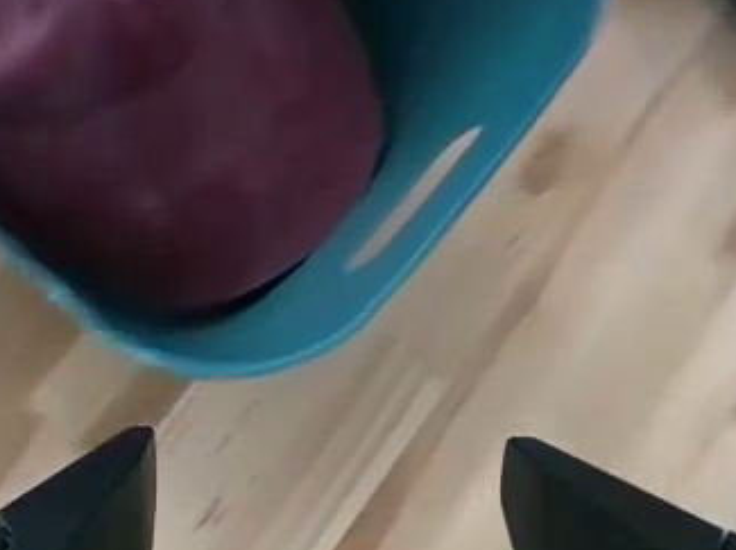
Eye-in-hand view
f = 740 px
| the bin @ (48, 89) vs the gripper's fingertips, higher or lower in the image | Higher |
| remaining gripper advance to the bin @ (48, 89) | 11 centimetres |
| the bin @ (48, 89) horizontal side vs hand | Left |
